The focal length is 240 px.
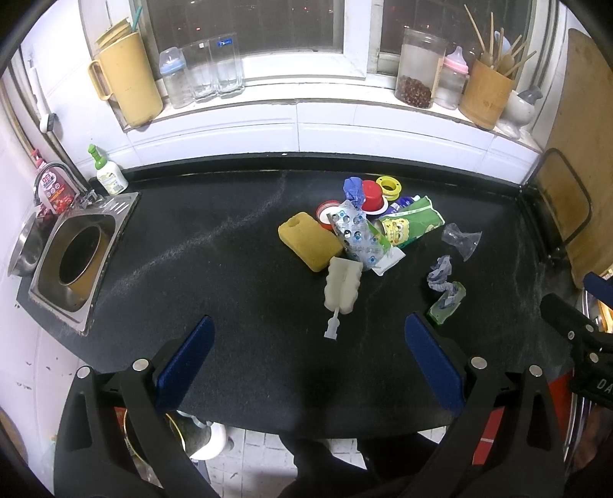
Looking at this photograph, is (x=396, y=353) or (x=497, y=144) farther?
(x=497, y=144)

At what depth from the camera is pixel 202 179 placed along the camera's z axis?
51.9 centimetres

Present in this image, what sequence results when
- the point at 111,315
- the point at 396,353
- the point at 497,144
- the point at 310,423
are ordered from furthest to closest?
the point at 497,144 → the point at 111,315 → the point at 396,353 → the point at 310,423

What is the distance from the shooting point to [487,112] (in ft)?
1.030

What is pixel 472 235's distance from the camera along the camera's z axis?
348mm

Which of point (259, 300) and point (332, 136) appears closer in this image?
point (259, 300)

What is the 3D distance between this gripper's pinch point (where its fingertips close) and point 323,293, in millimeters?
241

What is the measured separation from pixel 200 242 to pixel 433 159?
0.532 metres

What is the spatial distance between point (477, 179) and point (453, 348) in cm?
57.6

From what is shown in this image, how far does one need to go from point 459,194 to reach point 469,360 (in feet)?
1.783

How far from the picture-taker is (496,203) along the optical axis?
1.526 ft

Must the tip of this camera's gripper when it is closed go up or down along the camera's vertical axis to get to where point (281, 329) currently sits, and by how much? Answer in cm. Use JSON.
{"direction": "down", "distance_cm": 8.7}

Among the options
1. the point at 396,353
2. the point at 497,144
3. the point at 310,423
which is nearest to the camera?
the point at 310,423

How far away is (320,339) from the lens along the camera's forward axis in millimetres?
329

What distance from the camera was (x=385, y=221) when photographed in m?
0.373

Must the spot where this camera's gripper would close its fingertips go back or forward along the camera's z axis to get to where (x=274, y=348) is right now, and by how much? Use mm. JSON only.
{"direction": "forward", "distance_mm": 194}

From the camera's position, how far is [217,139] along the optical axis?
1.516ft

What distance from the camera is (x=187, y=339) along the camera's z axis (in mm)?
85

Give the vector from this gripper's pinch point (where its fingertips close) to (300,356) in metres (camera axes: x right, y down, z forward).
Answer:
(-0.010, 0.122, 0.187)

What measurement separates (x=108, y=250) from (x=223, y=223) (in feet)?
1.038

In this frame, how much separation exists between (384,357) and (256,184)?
42.3 cm

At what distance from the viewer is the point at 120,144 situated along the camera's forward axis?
440mm

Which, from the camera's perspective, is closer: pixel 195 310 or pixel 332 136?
pixel 195 310

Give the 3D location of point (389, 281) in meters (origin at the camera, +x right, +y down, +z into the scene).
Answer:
(0.137, 0.055, 0.373)

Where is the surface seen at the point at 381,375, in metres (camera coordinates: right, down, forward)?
(0.109, 0.186, 0.297)

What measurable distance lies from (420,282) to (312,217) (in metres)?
0.230

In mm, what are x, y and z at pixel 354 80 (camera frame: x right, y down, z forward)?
(101, -361, 404)
